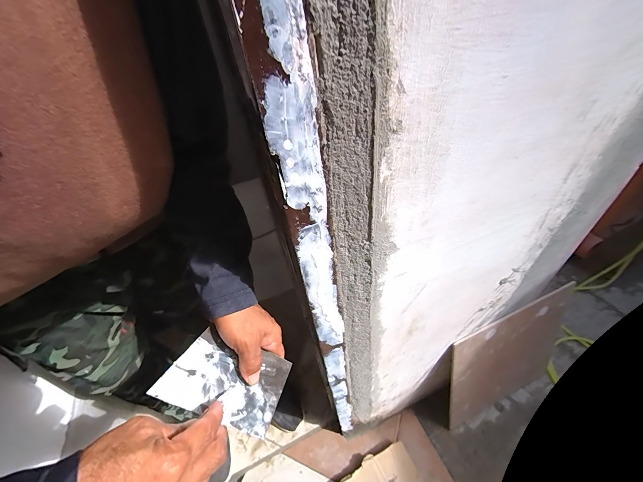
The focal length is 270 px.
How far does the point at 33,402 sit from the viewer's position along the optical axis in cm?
65.4

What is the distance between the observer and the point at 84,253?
0.864ft

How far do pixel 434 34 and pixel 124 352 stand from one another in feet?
2.26

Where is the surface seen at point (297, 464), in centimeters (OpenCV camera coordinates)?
(-7.4, 69.2, 84.3)

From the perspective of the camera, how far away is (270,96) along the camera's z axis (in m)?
0.17

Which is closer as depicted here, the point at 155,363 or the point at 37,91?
the point at 37,91

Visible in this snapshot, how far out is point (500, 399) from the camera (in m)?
0.91

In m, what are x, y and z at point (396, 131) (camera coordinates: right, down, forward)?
(0.057, -0.083, 0.205)

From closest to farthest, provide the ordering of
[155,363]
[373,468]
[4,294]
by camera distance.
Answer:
[4,294] → [155,363] → [373,468]

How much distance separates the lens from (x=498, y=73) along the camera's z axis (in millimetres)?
215

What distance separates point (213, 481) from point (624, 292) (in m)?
1.80

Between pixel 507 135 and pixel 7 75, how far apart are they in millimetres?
371

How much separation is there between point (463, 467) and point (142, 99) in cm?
112.8

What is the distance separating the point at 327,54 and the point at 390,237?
17.8 centimetres

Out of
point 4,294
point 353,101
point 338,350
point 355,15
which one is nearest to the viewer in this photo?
point 355,15

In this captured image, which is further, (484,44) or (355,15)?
(484,44)

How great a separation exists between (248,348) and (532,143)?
380 millimetres

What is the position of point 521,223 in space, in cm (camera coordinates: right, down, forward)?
(29.4, -2.6, 40.1)

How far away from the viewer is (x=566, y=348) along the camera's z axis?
1045 millimetres

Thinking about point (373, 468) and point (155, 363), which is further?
point (373, 468)

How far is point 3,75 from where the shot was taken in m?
0.14

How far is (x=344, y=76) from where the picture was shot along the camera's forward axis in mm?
171

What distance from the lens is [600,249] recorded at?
137.7cm
